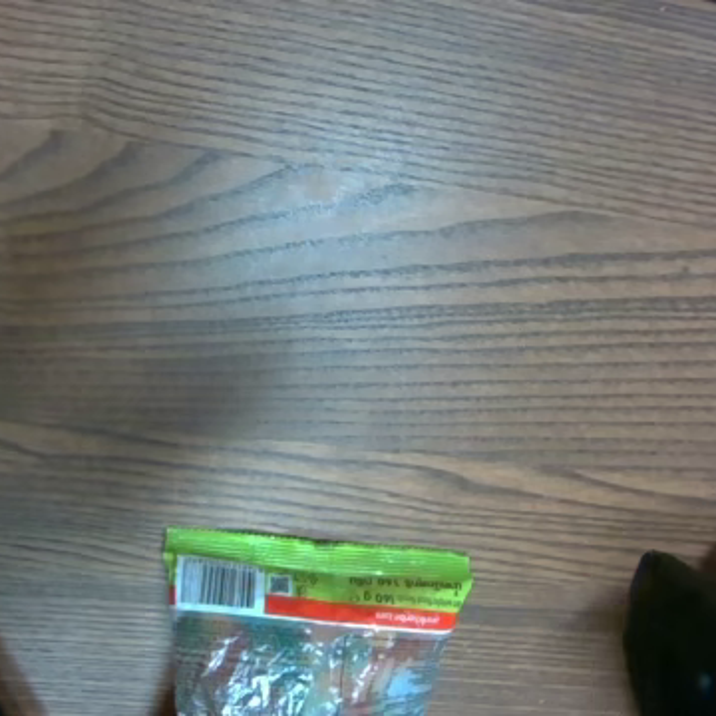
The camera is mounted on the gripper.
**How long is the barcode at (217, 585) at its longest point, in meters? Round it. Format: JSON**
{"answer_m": 0.04}

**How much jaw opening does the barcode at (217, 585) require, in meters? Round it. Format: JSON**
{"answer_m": 0.02}

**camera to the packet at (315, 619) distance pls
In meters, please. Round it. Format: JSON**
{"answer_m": 0.27}

